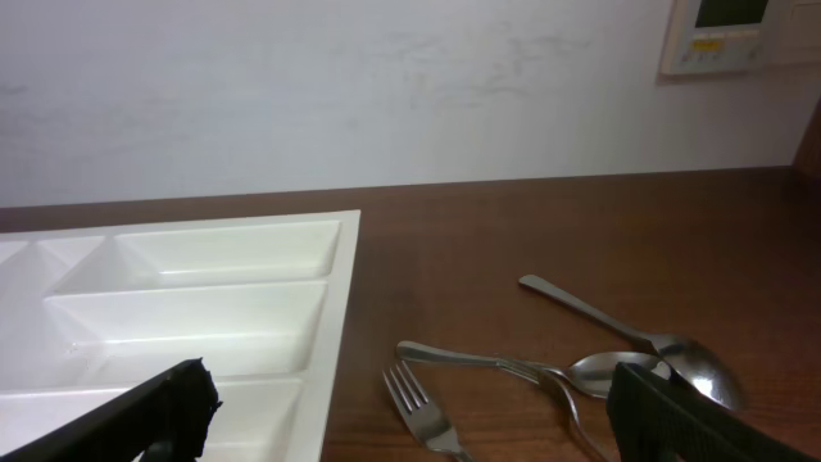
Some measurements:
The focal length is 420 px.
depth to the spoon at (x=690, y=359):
0.309 metres
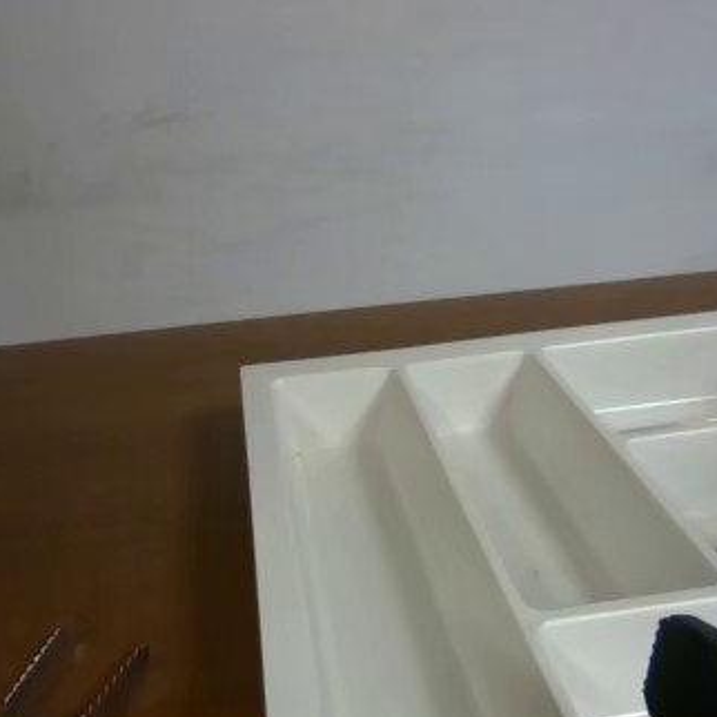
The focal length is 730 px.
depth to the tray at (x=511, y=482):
0.403 metres
